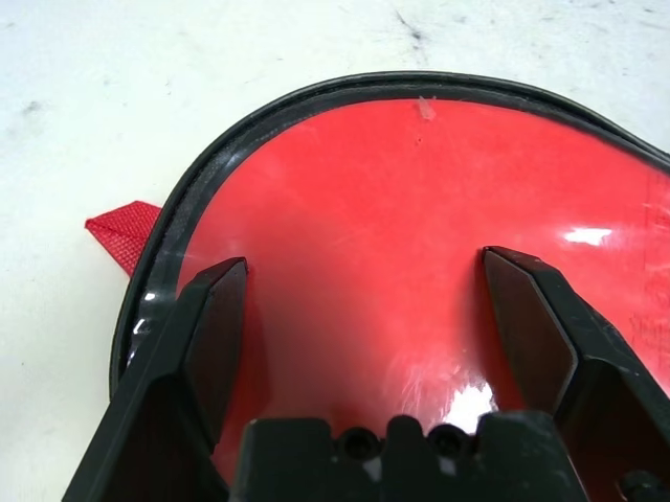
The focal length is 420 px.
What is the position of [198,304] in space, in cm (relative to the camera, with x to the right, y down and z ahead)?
(-3.0, 1.1, 9.2)

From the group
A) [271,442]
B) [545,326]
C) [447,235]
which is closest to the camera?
[271,442]

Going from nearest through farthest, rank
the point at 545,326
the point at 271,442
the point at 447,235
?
the point at 271,442 < the point at 545,326 < the point at 447,235

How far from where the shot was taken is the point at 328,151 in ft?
0.425

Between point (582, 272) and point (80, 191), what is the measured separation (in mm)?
151

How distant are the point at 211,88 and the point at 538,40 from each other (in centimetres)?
12.1

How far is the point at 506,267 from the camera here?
107 mm

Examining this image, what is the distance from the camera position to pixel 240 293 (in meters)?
0.111

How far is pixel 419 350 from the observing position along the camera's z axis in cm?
10.9

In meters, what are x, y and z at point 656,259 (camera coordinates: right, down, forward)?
(0.093, 0.002, 0.118)

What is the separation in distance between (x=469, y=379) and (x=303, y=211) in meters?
0.065

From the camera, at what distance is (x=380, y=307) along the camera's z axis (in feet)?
0.372

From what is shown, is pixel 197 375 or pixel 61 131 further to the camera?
pixel 61 131

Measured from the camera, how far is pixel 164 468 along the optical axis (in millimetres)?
74

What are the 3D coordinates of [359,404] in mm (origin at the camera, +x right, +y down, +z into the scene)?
(6, 39, 106)

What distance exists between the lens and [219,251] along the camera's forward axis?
0.388 feet

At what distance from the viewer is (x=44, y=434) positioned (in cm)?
10.3

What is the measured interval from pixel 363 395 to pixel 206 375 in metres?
0.041

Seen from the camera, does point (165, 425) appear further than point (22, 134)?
No

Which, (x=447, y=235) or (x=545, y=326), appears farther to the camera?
(x=447, y=235)

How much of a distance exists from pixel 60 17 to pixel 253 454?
17.1 centimetres

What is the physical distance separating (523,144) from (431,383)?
82 mm

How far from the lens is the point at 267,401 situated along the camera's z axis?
0.349 ft
